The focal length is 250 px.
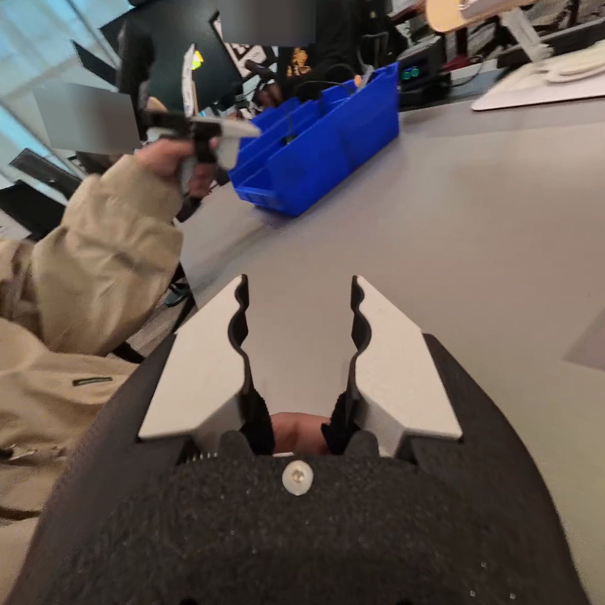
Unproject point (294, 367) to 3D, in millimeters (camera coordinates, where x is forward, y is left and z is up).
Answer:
(230, 7, -59)

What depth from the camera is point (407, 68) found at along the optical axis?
51.7cm

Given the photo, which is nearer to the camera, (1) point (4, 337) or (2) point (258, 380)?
(2) point (258, 380)

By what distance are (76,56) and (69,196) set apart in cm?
373.7

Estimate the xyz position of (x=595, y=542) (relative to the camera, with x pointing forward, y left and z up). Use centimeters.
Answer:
(10.4, -12.0, -9.8)

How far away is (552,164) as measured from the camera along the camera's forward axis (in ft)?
0.839

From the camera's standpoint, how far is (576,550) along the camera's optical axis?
4.13 inches

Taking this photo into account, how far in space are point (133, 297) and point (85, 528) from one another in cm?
40.0

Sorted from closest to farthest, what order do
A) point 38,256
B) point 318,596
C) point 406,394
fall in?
point 318,596 < point 406,394 < point 38,256

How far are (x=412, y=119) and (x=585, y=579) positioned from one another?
0.628 m

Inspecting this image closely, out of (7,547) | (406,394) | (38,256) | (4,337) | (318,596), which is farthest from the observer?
(38,256)

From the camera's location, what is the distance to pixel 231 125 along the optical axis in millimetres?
337

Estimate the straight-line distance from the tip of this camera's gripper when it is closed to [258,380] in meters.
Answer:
0.130

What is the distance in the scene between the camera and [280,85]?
1.334 meters

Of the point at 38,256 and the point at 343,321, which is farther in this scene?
the point at 38,256

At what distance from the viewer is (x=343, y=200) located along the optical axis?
0.403 m

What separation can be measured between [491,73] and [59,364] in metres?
0.817

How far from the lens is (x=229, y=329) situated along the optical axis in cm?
9.4

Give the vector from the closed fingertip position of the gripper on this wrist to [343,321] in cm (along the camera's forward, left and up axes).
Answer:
(8.8, -4.0, -3.3)

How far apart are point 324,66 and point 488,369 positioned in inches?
55.68

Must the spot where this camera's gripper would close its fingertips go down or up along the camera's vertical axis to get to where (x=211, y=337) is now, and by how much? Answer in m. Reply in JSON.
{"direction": "down", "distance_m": 0.028}

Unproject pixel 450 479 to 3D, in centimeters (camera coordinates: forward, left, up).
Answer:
(5.3, -3.1, -3.7)

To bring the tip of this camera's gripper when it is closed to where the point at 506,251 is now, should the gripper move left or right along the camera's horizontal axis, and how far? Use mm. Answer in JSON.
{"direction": "right", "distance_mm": 172}

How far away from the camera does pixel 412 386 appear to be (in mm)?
72

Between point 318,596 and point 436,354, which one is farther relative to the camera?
point 436,354

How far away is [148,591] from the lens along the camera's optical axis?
37mm

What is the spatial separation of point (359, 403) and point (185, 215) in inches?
35.09
